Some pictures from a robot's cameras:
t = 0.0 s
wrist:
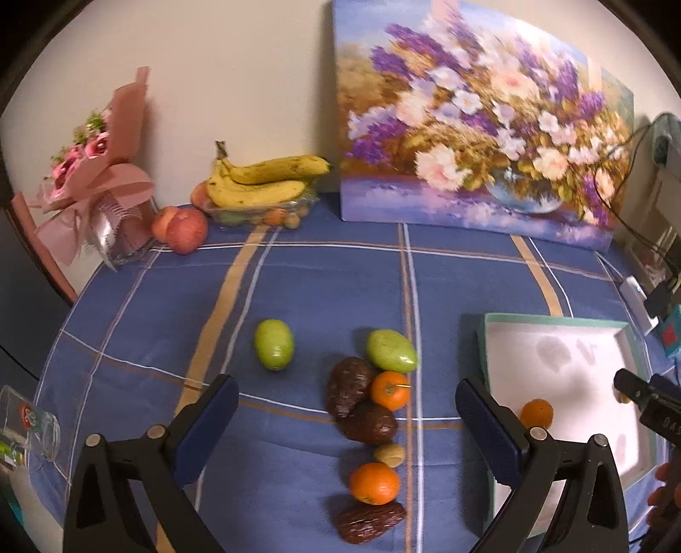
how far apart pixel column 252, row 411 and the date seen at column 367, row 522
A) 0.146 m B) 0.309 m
A)
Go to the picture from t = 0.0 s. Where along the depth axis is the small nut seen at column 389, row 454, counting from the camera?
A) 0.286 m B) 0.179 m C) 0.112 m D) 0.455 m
B)
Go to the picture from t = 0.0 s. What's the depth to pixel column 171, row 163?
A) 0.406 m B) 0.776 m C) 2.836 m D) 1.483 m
A)
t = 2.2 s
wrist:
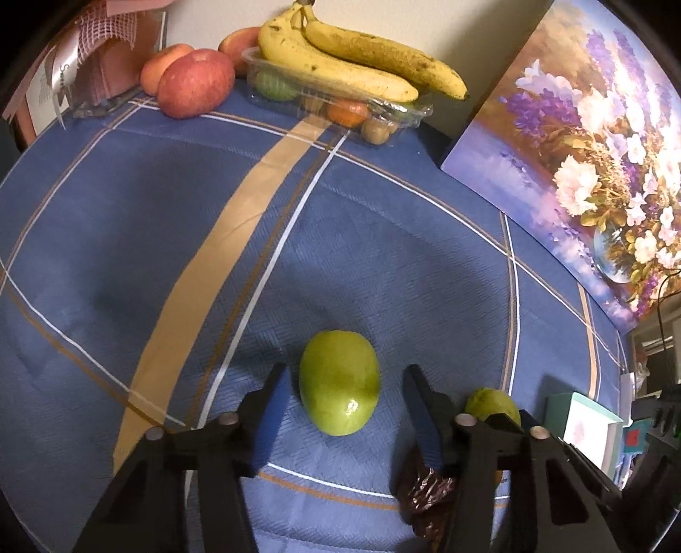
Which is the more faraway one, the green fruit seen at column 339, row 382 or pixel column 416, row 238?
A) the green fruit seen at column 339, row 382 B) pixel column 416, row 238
B)
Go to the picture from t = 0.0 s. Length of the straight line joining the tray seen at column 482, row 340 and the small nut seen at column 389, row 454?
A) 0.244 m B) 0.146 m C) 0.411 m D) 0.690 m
B)
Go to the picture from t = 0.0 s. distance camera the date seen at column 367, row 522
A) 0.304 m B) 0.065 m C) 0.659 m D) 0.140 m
D)
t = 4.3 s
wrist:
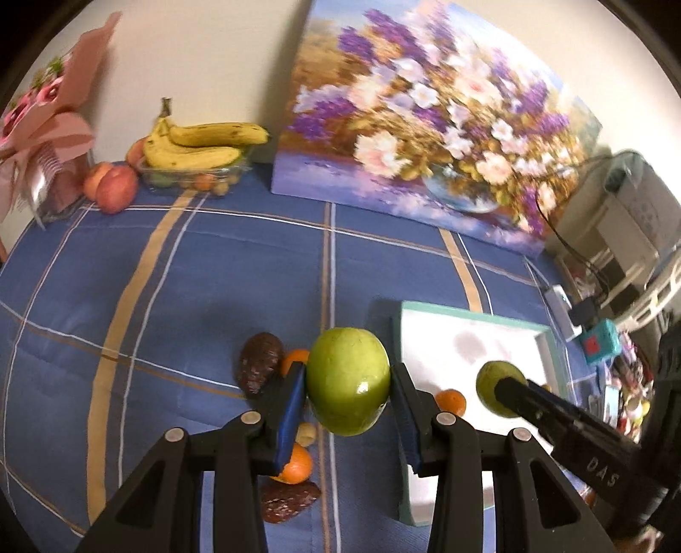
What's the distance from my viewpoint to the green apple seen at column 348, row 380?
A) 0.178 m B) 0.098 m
B)
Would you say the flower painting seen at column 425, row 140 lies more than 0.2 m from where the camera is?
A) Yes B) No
A)
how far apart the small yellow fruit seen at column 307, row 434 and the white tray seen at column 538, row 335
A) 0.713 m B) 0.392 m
B)
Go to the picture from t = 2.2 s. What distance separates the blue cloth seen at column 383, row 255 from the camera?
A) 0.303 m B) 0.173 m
B)
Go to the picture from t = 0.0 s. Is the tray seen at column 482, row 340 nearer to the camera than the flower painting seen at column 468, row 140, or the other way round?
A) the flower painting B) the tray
B)
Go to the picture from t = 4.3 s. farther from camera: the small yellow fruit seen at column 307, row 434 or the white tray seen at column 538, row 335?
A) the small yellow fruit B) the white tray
B)
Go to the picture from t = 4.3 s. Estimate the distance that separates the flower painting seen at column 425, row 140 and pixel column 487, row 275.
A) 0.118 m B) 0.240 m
B)
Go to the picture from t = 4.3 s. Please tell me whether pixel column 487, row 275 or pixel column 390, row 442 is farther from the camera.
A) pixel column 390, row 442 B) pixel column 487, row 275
B)
